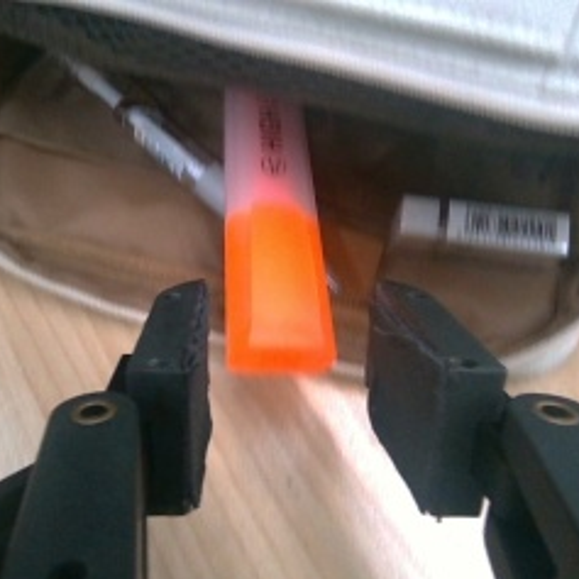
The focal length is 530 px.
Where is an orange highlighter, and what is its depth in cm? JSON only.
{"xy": [277, 245], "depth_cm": 11.8}
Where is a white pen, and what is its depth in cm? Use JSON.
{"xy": [147, 128], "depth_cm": 17.1}
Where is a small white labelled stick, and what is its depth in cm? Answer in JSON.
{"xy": [487, 225], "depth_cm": 14.3}
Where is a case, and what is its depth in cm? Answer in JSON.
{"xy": [30, 172], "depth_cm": 17.8}
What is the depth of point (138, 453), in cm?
6.2
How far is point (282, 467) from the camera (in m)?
0.140
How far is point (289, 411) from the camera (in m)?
0.146
